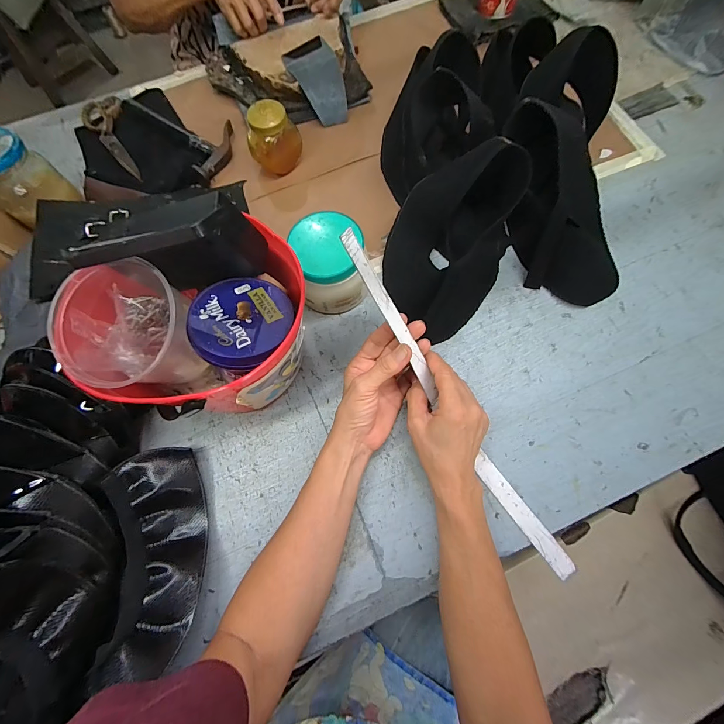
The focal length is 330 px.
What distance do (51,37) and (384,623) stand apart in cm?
276.9

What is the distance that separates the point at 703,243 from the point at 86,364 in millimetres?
789

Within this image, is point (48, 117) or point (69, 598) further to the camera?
point (48, 117)

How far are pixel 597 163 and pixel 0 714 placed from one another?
0.93 metres

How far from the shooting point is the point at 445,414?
0.33 metres

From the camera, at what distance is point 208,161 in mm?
521

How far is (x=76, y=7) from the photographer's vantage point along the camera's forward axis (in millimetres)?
1606

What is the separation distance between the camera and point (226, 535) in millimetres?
377

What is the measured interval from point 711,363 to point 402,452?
41.7 cm

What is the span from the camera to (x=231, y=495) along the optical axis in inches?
15.35

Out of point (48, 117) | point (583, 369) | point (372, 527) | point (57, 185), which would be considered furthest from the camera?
point (48, 117)

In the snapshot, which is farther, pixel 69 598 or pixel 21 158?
pixel 21 158

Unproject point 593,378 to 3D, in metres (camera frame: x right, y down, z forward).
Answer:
(0.297, 0.021, 0.422)

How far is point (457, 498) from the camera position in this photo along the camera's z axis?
0.34 m

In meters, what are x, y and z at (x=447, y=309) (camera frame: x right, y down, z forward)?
(0.115, -0.070, 0.441)

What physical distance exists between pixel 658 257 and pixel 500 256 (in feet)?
0.73

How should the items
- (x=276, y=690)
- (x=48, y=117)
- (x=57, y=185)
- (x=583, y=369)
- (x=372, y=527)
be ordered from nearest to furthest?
1. (x=276, y=690)
2. (x=372, y=527)
3. (x=583, y=369)
4. (x=57, y=185)
5. (x=48, y=117)

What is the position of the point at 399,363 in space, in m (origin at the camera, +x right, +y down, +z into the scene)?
(0.037, 0.001, 0.330)

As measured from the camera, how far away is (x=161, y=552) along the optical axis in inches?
13.38

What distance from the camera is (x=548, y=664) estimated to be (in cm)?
49.5

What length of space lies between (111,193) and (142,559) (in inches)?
20.28

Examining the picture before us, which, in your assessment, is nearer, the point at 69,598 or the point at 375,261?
the point at 69,598

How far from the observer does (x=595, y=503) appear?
37.6 centimetres
